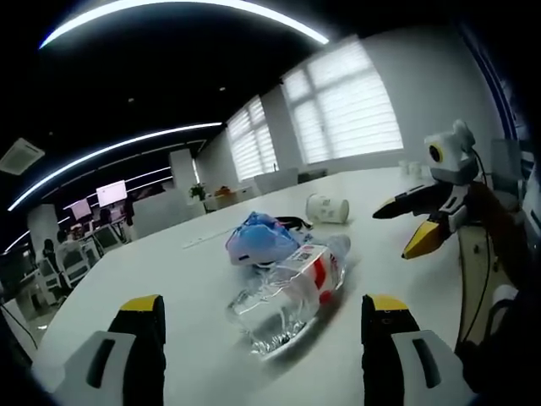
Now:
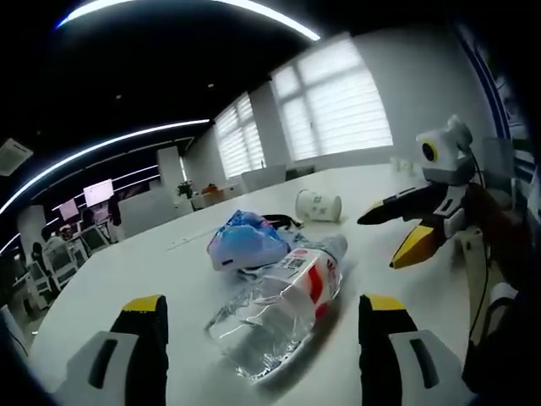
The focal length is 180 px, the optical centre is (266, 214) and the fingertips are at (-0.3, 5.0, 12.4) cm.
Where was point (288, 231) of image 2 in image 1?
[299, 232]
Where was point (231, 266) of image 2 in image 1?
[247, 261]
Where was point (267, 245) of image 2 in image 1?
[280, 243]
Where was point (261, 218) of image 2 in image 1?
[274, 220]
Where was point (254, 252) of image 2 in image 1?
[268, 248]
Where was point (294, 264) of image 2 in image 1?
[302, 257]
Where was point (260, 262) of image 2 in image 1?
[273, 258]
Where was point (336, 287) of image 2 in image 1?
[338, 279]
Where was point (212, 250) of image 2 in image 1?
[230, 247]
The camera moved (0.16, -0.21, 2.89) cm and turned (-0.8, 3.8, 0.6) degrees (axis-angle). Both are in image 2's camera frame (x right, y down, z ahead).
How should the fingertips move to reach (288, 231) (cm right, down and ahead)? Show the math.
Match in image 1: (299, 232)
Lens distortion: small
Without the rotation = (299, 232) rotated by (0.8, -3.8, -0.6) degrees = (287, 229)
Parallax in y = 229 − 231 = -2 px, too small to triangulate
Depth by eye ≈ 34.8 cm
Right of the camera = (x − centre x) × depth / focal length = (288 − 266) × 34.8 / 180 = 4.3 cm
Down from the camera = (y − centre y) × depth / focal length = (231 − 214) × 34.8 / 180 = 3.3 cm
Offset = (right, down, depth) − fingertips = (4.3, 3.3, 34.8) − (-0.3, 5.0, 12.4) = (4.6, -1.7, 22.4) cm
Would closing now pinch that exact spot? no
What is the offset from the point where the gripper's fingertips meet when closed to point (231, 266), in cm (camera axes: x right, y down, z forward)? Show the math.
Match in image 1: (247, 261)
Lens distortion: small
Without the rotation = (247, 261) rotated by (0.8, -3.8, -0.6) degrees = (235, 259)
Parallax in y = 259 − 266 = -7 px, too small to triangulate
Depth by eye ≈ 21.8 cm
Right of the camera ≈ -4.5 cm
Down from the camera ≈ 6.5 cm
Offset = (right, down, depth) − fingertips = (-4.5, 6.5, 21.8) − (-0.3, 5.0, 12.4) = (-4.2, 1.5, 9.4) cm
Would closing now pinch that exact spot? no
